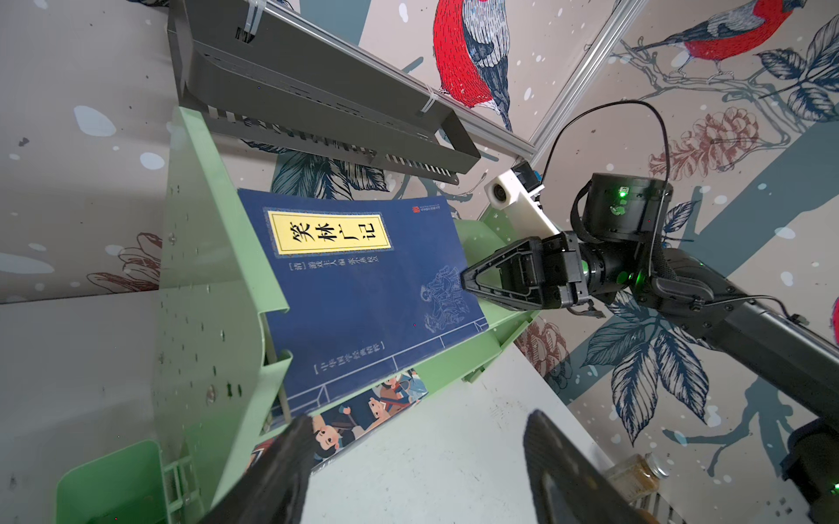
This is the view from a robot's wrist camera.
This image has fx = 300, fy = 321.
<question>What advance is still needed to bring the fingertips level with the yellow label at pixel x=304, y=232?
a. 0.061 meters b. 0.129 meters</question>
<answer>b.</answer>
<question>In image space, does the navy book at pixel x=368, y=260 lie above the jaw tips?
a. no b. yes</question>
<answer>b.</answer>
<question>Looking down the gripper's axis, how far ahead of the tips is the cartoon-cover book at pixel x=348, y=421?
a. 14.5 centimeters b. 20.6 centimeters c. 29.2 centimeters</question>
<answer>a.</answer>
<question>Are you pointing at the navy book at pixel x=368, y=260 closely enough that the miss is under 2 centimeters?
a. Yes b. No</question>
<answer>b.</answer>
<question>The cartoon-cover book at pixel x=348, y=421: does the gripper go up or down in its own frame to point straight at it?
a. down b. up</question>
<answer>a.</answer>
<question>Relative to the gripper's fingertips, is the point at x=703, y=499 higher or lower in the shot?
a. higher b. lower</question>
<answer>b.</answer>
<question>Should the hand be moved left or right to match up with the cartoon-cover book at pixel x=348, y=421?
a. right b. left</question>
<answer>b.</answer>
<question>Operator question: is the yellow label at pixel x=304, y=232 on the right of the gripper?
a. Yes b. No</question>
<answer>b.</answer>
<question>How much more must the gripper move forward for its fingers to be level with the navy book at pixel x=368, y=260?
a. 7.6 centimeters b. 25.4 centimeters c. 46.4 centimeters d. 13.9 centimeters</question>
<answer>d.</answer>
